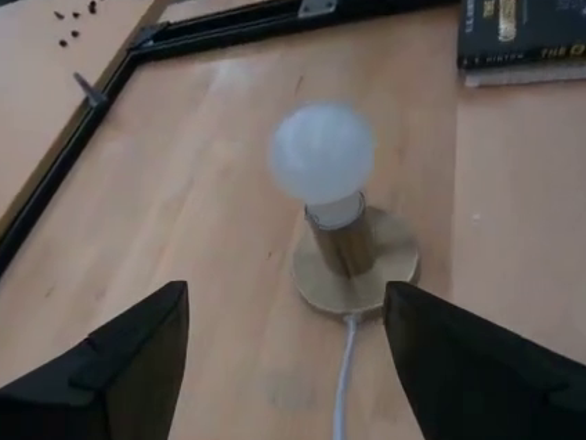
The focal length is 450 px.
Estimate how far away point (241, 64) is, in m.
0.62
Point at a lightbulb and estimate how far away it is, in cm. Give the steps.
Location: (321, 157)
Edge pixels: (270, 165), (372, 165)
Span in the image = 372 - 270 = 102 px
True span ≈ 5.7 cm
Depth = focal length * true span / span in the image = 450 * 5.7 / 102 = 25.1 cm
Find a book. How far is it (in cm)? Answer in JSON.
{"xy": [574, 22], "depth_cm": 39.0}
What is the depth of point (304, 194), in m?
0.25
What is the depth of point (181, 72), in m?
0.66
